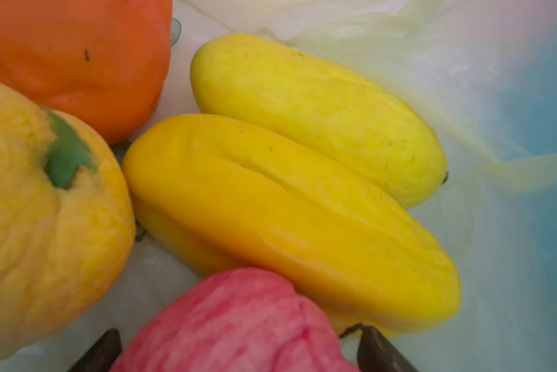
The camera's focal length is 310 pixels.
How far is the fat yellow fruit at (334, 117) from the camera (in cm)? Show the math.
Actual size ≈ 10.8 cm
Opposite edges: (196, 52), (446, 171)
Size in the image = √((446 - 196)² + (171 - 52)²) = 277 px
Depth = focal length × actual size / size in the image = 310 × 10.8 / 277 = 12.1 cm
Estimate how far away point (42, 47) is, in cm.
8.9
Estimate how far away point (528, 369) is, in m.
0.144
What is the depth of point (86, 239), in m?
0.075
